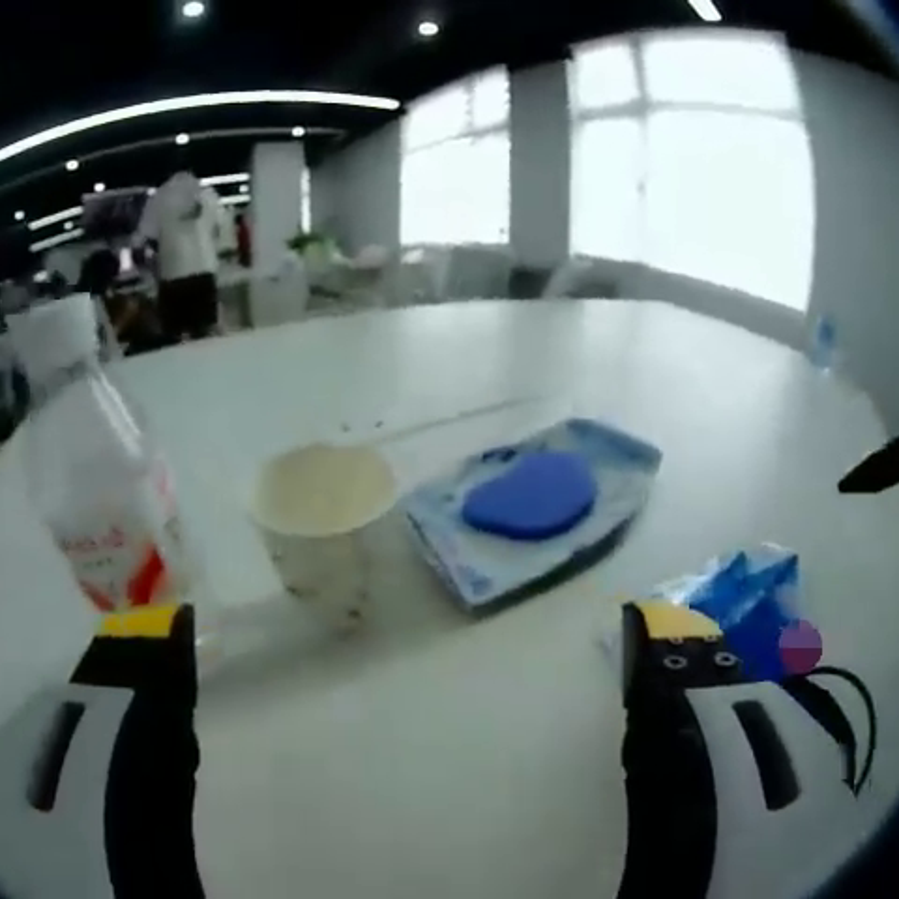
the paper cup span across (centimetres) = 4.9
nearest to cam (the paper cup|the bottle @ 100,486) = bottle
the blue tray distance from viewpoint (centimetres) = 21.2
